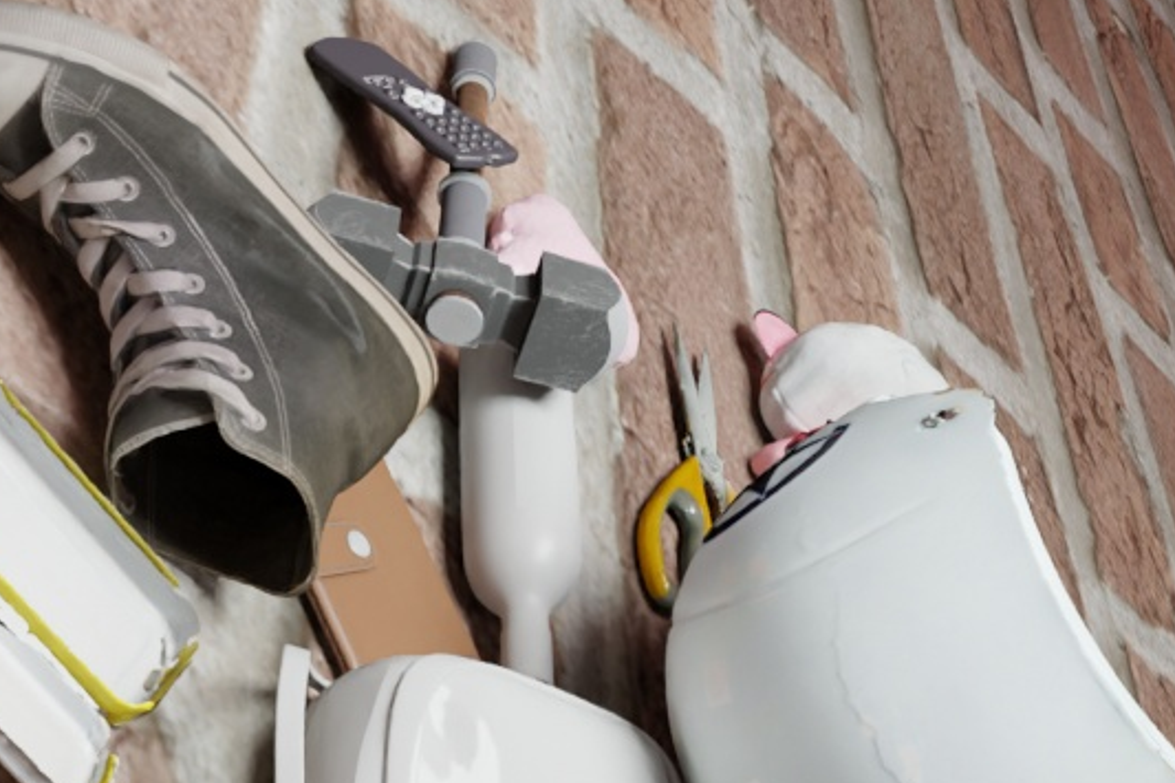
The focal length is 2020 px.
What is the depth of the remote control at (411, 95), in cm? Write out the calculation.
Edges: (318, 40), (499, 166)
Physical span across the view ≈ 10.6 cm
Span in pixels = sqrt((499 - 318)^2 + (166 - 40)^2) = 221 px
Distance from the camera = focal length * physical span / span in pixels = 2020 * 10.6 / 221 = 96.9 cm
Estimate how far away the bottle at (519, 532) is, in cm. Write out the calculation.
Edges: (506, 347), (506, 668)
Physical span across the view ≈ 14.1 cm
Span in pixels = 668 - 347 = 321 px
Distance from the camera = focal length * physical span / span in pixels = 2020 * 14.1 / 321 = 88.7 cm
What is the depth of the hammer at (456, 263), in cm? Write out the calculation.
Edges: (306, 52), (609, 358)
Physical span across the view ≈ 21.1 cm
Span in pixels = sqrt((609 - 306)^2 + (358 - 52)^2) = 431 px
Distance from the camera = focal length * physical span / span in pixels = 2020 * 21.1 / 431 = 98.9 cm
